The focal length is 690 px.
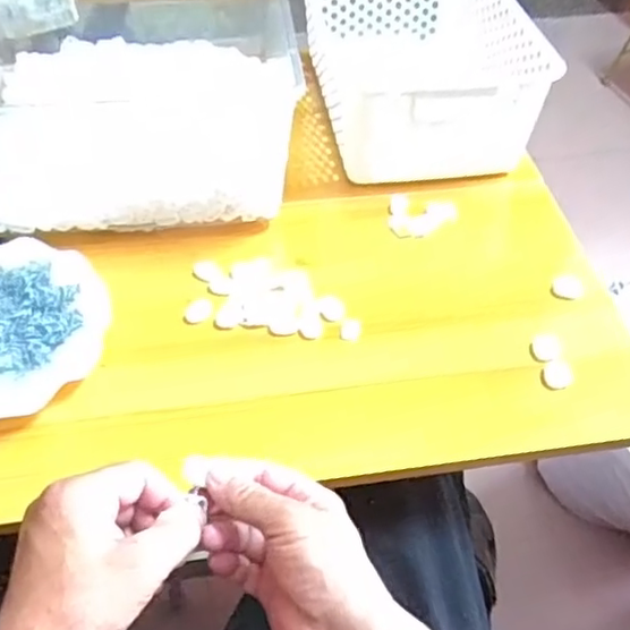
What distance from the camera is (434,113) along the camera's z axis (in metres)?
0.607

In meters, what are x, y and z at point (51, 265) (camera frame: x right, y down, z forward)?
(-0.217, -0.040, 0.572)

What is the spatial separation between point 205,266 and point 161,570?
1.009 feet

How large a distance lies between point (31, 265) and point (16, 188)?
0.090m

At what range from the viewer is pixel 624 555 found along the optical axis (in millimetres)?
929

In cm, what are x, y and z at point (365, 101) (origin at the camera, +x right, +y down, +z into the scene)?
(4.4, -18.4, 60.2)

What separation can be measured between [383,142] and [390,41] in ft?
0.955

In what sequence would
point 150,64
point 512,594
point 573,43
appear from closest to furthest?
point 150,64 < point 512,594 < point 573,43

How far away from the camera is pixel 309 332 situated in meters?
0.549

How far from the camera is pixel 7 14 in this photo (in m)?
0.934

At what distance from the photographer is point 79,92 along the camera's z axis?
2.353 feet

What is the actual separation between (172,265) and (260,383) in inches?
5.11

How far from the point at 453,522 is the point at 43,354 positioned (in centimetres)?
34.6

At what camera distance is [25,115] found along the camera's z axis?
2.234 feet

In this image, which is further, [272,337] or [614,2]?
[614,2]

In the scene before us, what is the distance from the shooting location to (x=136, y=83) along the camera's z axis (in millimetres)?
737

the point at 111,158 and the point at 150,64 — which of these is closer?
the point at 111,158

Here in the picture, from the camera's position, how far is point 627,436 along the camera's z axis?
1.705 feet

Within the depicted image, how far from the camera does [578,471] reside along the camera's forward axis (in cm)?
93.8

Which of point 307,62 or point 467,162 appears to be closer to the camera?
point 467,162

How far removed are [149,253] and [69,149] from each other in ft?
0.523

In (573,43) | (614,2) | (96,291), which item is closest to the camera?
(96,291)

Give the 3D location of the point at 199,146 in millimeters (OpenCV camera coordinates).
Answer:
(-114, -166, 692)
